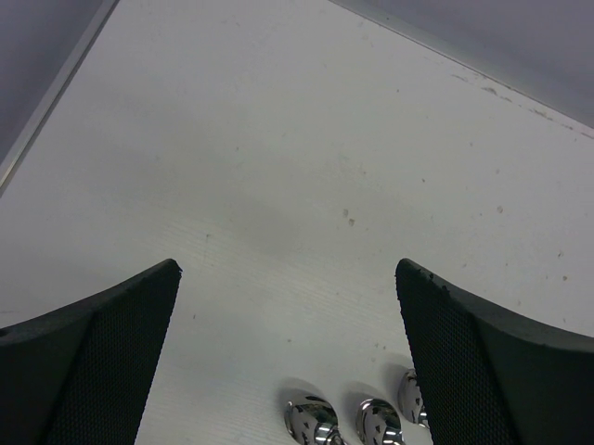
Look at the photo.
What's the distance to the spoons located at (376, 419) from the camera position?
31.2 centimetres
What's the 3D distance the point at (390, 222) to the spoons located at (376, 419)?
18.7 centimetres
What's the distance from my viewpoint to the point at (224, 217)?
34.9 centimetres
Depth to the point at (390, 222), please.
38.1 centimetres
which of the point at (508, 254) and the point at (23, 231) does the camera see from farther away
the point at (508, 254)
